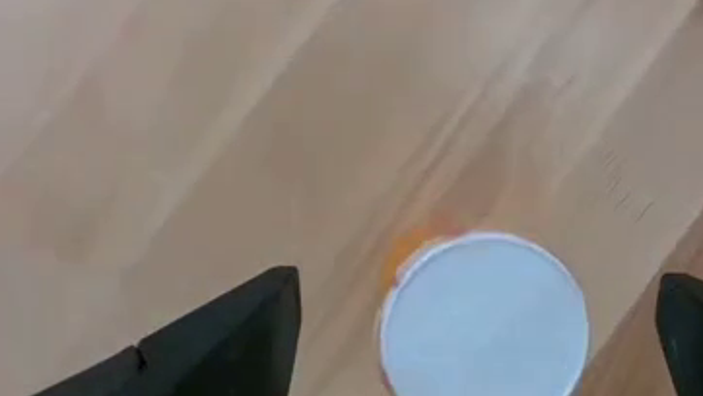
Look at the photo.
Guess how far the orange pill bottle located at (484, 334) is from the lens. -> about 131 mm
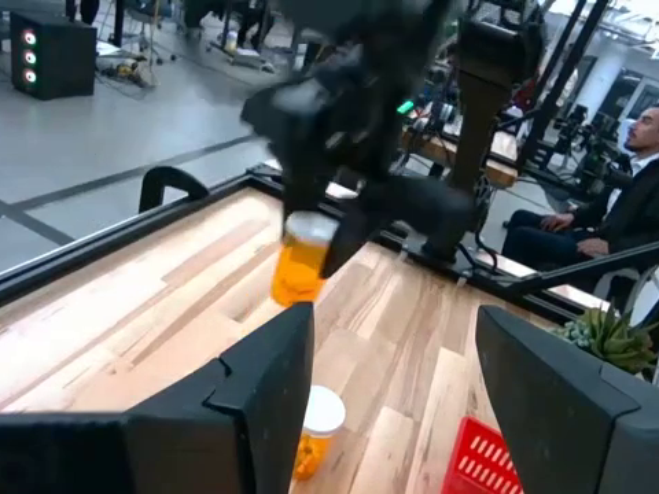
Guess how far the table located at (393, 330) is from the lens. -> about 575 mm
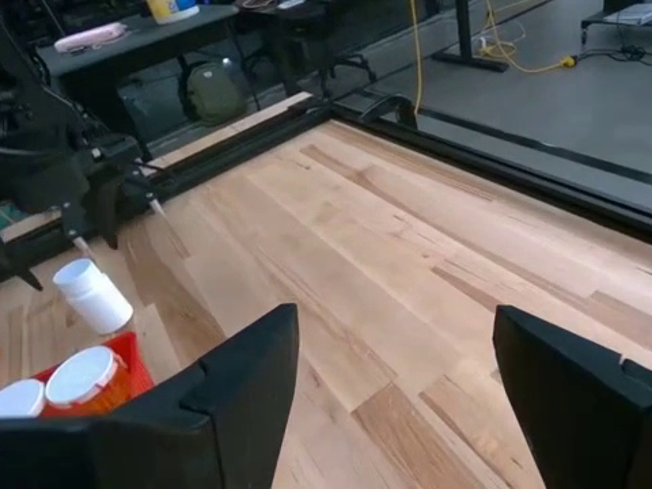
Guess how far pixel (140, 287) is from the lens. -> about 502 mm
